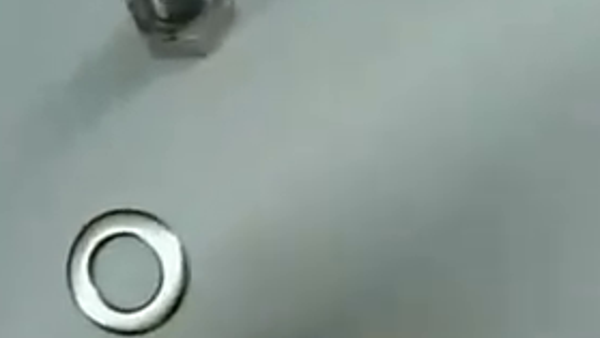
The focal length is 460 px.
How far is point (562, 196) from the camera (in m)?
0.131
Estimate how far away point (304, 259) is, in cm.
13.0
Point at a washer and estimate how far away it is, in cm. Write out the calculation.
Location: (119, 224)
Endpoints: (127, 209), (127, 332)
Apparent span = 332 - 209 = 123 px
Physical span ≈ 3.6 cm
Distance from the camera = focal length * physical span / apparent span = 460 * 3.6 / 123 = 13.5 cm
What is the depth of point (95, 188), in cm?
13.3
